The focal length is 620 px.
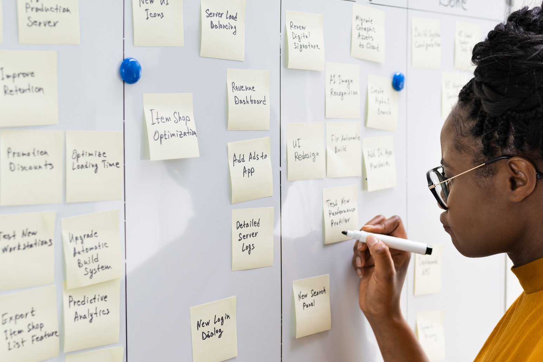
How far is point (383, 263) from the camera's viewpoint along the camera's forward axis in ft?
3.76

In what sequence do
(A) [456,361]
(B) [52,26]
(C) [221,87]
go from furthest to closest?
1. (A) [456,361]
2. (C) [221,87]
3. (B) [52,26]

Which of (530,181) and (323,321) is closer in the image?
(530,181)

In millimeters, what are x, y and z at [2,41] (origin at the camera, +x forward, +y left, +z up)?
(810, 344, 179)

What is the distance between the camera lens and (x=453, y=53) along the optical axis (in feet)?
4.47

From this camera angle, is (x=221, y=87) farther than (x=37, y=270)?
Yes

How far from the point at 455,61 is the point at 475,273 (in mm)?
496

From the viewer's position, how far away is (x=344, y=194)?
1.19 m

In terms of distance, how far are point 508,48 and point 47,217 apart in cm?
68

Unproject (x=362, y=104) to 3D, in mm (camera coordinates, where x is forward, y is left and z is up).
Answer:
(1209, -180, 150)

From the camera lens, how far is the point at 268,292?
109cm

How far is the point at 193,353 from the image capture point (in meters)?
1.00

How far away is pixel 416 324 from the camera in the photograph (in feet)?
4.33

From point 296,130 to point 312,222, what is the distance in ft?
0.58

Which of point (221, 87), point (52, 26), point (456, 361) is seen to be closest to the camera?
point (52, 26)

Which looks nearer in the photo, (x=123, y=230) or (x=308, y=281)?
(x=123, y=230)

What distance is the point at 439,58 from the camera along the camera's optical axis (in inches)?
52.5

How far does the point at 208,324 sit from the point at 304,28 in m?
0.54

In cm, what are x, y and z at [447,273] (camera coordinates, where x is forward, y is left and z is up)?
(138, -40, -21)

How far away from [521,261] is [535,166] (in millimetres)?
166

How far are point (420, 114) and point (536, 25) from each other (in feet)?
1.51

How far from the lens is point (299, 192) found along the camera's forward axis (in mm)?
1122

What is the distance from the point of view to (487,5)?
143cm
